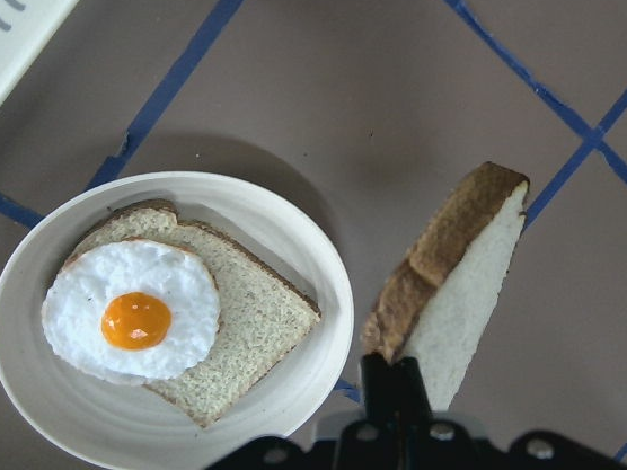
Does moving the egg-topped slice at column 130, row 311 leftward, as the camera sees it, eat into the gap between it and the bread at column 433, row 307? no
Suppose the bread at column 433, row 307 is dragged straight away from the egg-topped slice at column 130, row 311. Which way does it move in the camera's view, right or left? right
With depth measured from the camera, does `depth(the egg-topped slice at column 130, row 311) < depth(the bread at column 433, row 307)` hold? no
Moving straight at a fixed speed, which of the bread at column 433, row 307 or the egg-topped slice at column 130, row 311 would take the camera fewer seconds to touch? the bread
